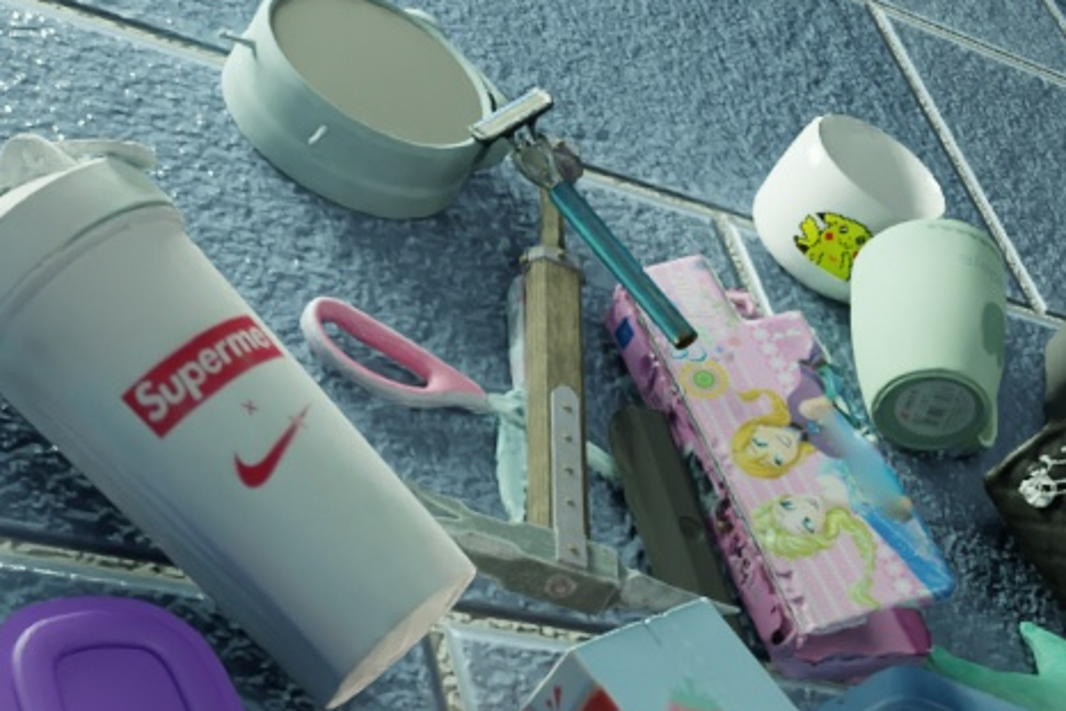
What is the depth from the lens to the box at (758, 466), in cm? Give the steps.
Opposite edges: (666, 261), (888, 666)
True size across the line of sight ≈ 21.1 cm
Apparent size = √((888 − 666)² + (666 − 261)²) = 462 px
Focal length ≈ 2100 px
Distance = focal length × true size / apparent size = 2100 × 21.1 / 462 = 95.9 cm
